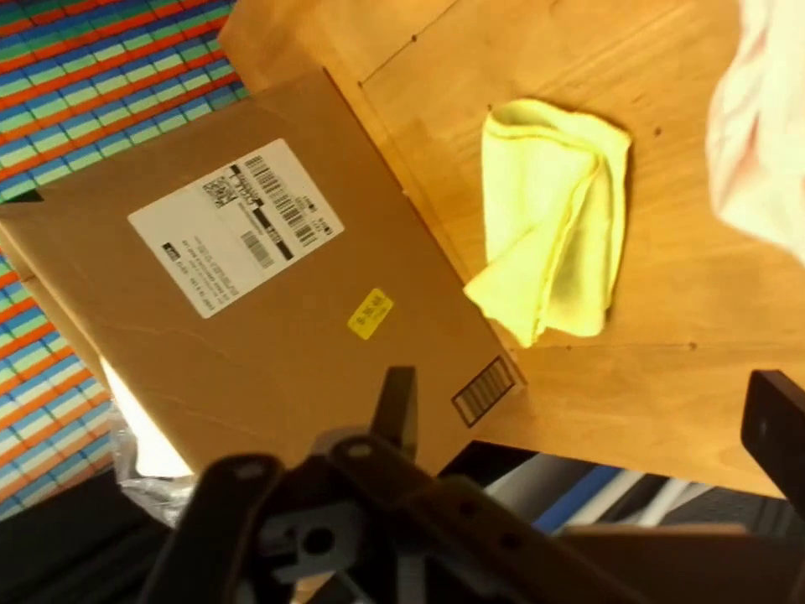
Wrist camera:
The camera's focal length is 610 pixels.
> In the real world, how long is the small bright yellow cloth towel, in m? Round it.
Best guess, 0.17 metres.
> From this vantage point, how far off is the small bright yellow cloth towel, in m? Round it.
About 0.44 metres.
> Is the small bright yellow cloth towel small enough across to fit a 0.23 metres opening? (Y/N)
Y
